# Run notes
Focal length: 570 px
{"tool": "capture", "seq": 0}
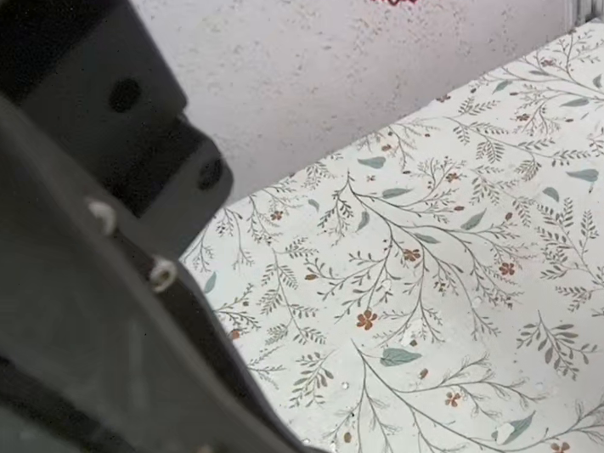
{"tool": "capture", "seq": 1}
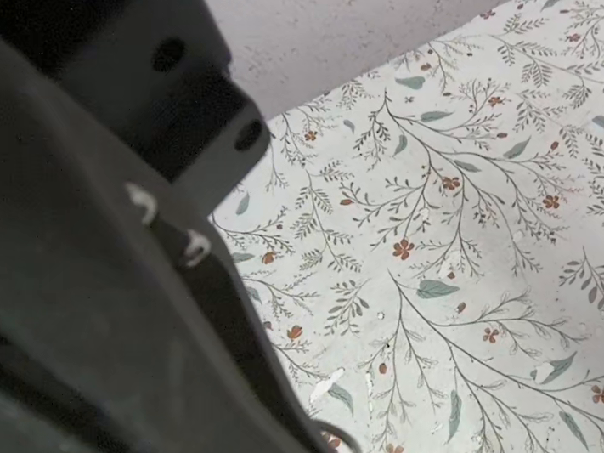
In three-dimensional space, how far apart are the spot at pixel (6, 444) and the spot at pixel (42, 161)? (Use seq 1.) around 3.0 cm
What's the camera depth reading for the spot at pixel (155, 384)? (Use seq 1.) around 7.5 cm
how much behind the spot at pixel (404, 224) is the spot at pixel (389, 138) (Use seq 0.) around 11.0 cm
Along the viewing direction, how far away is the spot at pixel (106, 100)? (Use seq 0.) around 12.0 cm
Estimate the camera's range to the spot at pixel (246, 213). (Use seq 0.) around 64.0 cm
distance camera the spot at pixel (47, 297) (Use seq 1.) around 7.4 cm
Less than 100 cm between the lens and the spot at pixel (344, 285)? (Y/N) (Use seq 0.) Y
